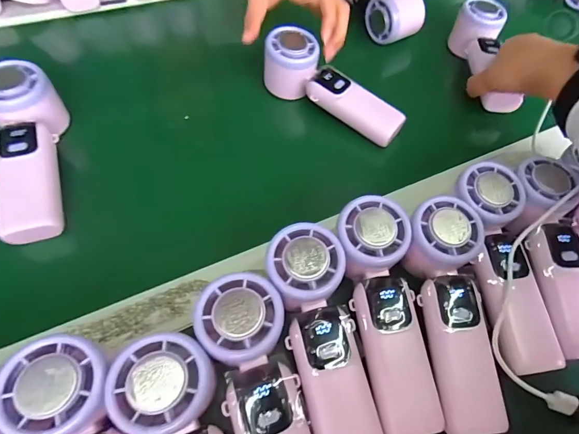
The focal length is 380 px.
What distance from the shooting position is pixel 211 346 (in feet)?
0.768

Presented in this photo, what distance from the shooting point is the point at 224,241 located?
1.584 ft

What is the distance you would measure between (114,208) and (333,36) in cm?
28.7

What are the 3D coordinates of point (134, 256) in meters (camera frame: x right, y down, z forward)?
(-0.159, 0.041, 0.412)

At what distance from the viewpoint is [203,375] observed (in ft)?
0.741

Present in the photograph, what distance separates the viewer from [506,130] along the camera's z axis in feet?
1.399

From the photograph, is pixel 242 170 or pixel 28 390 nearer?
pixel 28 390

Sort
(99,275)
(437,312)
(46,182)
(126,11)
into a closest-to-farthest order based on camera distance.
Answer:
(437,312)
(46,182)
(99,275)
(126,11)

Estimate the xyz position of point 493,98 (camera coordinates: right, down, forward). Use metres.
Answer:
(0.224, -0.130, 0.400)

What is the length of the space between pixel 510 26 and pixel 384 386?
0.710m

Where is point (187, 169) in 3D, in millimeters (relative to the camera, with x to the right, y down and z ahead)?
(-120, -57, 468)

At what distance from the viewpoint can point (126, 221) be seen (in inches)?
16.28

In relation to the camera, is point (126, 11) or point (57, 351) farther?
point (126, 11)

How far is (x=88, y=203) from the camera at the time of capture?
15.24 inches

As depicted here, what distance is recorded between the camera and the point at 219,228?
0.482 m

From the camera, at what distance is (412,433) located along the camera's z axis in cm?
23.7

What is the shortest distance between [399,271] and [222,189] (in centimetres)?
25.8

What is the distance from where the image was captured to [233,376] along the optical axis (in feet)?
0.788

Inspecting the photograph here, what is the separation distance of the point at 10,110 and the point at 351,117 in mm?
306

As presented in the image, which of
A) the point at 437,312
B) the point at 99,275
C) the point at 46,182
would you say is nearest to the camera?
the point at 437,312

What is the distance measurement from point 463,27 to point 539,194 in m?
0.273

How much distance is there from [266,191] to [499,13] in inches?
14.28

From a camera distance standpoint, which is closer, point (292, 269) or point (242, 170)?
point (292, 269)
